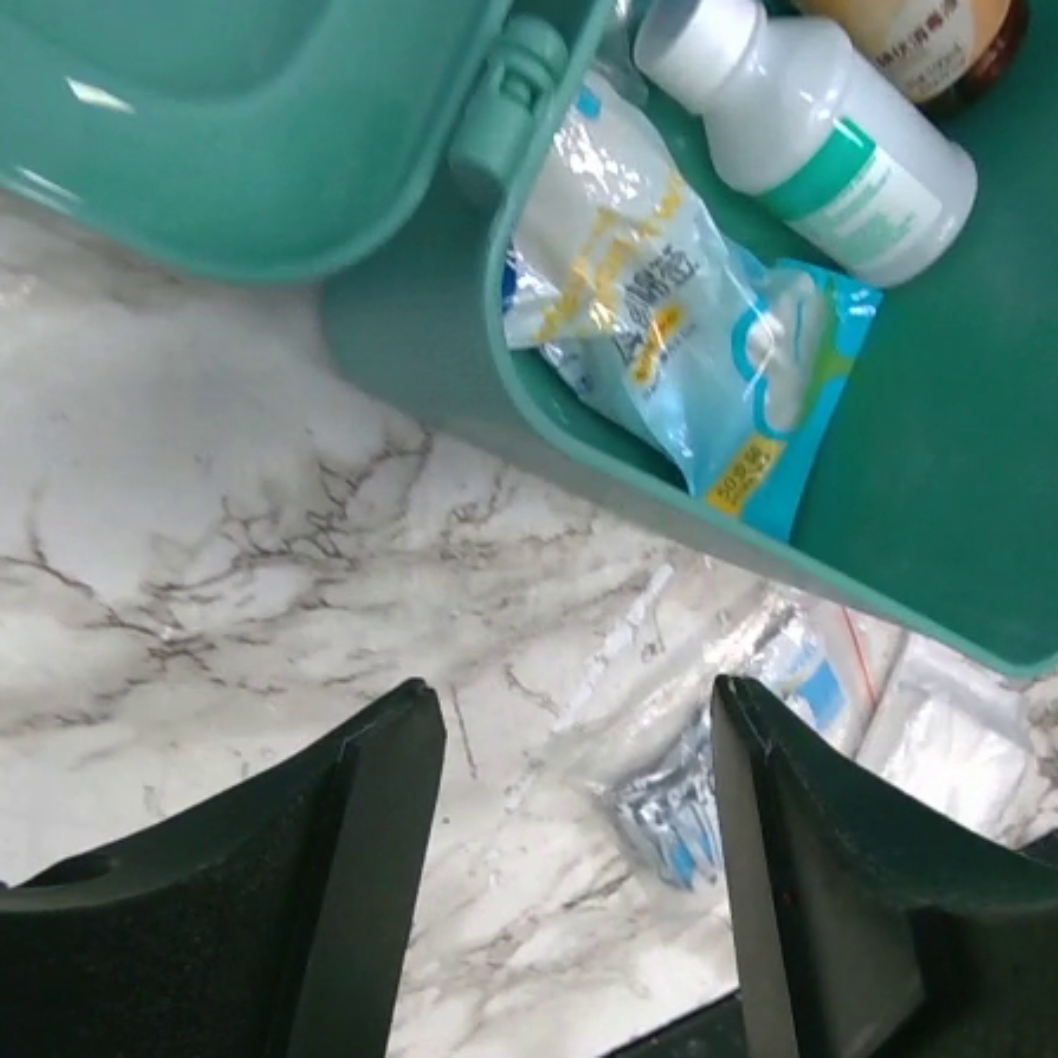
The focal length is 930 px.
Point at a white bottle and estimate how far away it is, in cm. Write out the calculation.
Pixel: (813, 136)
Edges: (736, 191), (864, 62)
Apparent size = sqrt((864 - 736)^2 + (191 - 62)^2) = 182 px
Physical size ≈ 4.4 cm
Depth = focal length * physical size / apparent size = 930 * 4.4 / 182 = 22.5 cm
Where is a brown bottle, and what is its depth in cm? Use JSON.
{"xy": [945, 48], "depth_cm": 24.9}
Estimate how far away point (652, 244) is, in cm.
22.8
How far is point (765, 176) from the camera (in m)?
0.24
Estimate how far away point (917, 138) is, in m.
0.25
